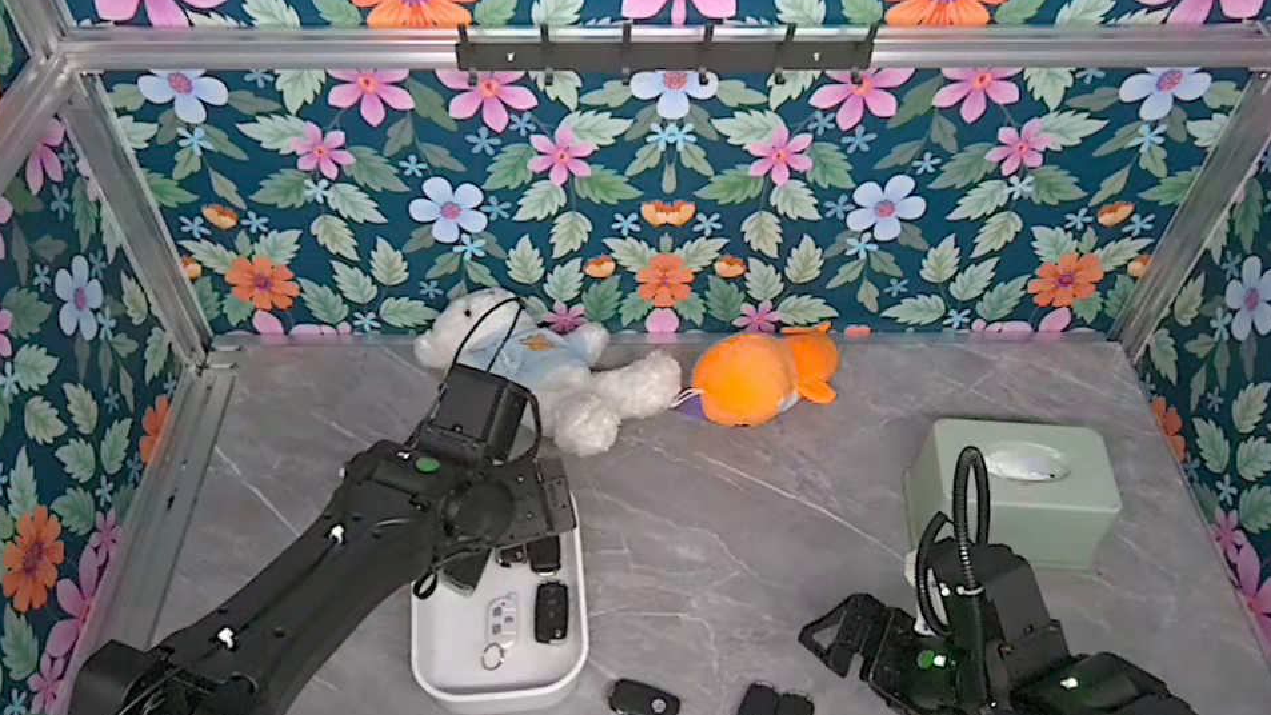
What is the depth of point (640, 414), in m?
1.09
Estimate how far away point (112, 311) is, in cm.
109.4
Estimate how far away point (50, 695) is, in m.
0.97
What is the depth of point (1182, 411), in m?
1.16
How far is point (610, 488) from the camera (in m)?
1.08
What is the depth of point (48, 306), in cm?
97.9
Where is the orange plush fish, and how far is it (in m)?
(736, 378), 1.087 m
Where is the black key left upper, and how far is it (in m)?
(626, 695), 0.921 m
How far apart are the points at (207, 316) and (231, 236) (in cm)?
15.0
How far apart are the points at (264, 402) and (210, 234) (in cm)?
20.5
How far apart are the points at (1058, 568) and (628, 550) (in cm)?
44.7
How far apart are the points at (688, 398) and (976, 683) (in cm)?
49.6
